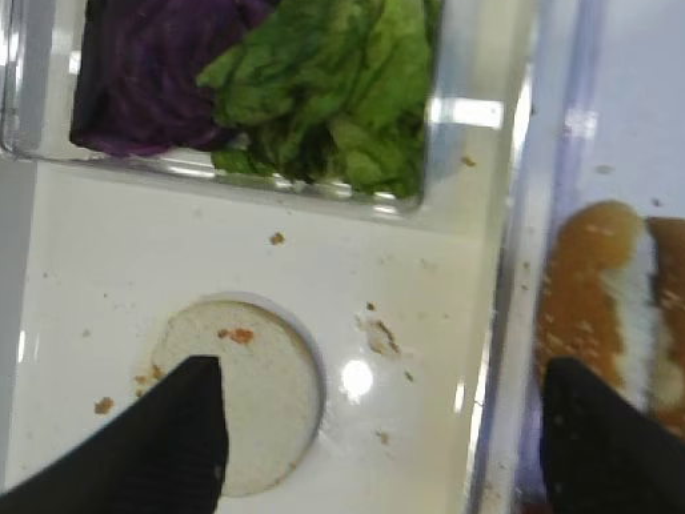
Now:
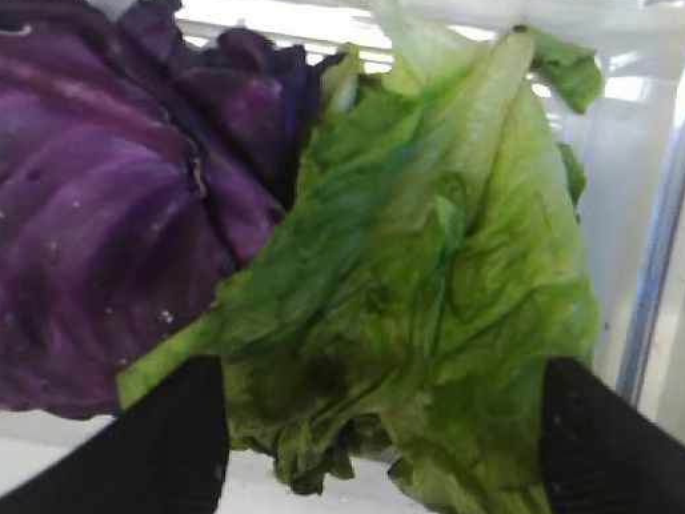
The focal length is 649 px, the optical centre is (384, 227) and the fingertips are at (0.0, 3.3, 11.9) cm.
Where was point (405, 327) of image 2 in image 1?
[339, 75]
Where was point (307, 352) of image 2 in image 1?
[288, 85]
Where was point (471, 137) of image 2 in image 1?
out of view
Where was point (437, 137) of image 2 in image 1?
out of view
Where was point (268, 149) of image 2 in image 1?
out of view
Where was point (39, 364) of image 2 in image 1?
[156, 95]
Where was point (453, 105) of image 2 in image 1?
out of view
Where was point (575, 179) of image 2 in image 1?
[433, 6]
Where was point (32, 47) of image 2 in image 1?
out of view
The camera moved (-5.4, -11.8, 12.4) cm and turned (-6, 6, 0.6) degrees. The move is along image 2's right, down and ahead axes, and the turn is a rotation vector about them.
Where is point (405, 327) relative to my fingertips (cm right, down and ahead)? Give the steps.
Same point in image 1: (339, 75)
Lens distortion: small
Without the rotation = (339, 75) rotated by (6, -6, -0.6) degrees = (265, -1)
Parallax in y = -1 - 327 = -328 px
Pixels from centre = -1 - 227 = -228 px
Depth = (focal length × move down - pixels from centre × move ahead) / parallax = (649 × (-11.8) - (-228) × 12.4) / (-328) = (-7658.2 - (-2827.2)) / (-328) = -4831 / (-328) = 14.7 cm
Right of the camera = (x - centre x) × depth / focal length = (405 - 384) × 14.7 / 649 = 0.5 cm
Down from the camera = (y - centre y) × depth / focal length = (327 - 227) × 14.7 / 649 = 2.3 cm
From the fingertips = (right, down, depth) - fingertips = (0.5, 2.3, 14.7) - (0.0, 3.3, 11.9) = (0.5, -1.0, 2.8) cm
Between the fingers? no
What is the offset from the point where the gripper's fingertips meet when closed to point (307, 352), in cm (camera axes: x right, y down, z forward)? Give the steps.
Same point in image 1: (288, 85)
Lens distortion: small
Without the rotation = (288, 85) rotated by (6, -6, -0.6) degrees = (211, 9)
Parallax in y = 9 - 352 = -343 px
Pixels from centre = 9 - 227 = -218 px
Depth = (focal length × move down - pixels from centre × move ahead) / parallax = (649 × (-11.8) - (-218) × 12.4) / (-343) = (-7658.2 - (-2703.2)) / (-343) = -4955 / (-343) = 14.4 cm
Right of the camera = (x - centre x) × depth / focal length = (307 - 384) × 14.4 / 649 = -1.7 cm
Down from the camera = (y - centre y) × depth / focal length = (352 - 227) × 14.4 / 649 = 2.8 cm
From the fingertips = (right, down, depth) - fingertips = (-1.7, 2.8, 14.4) - (0.0, 3.3, 11.9) = (-1.7, -0.5, 2.5) cm
Between the fingers? no
